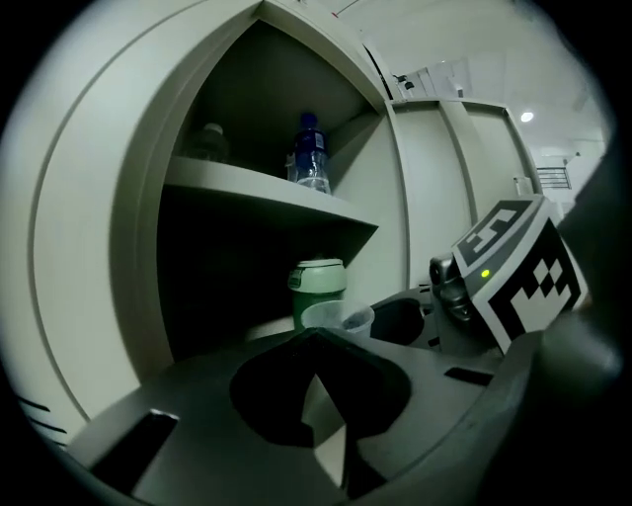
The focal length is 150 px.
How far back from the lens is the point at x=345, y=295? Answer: About 28.5 cm.
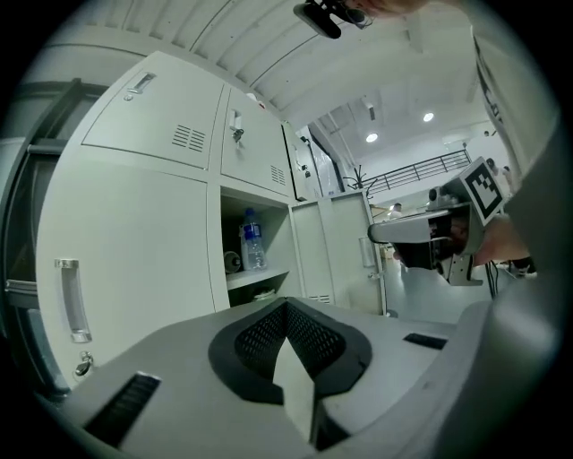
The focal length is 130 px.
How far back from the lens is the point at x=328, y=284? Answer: About 40.0 cm.
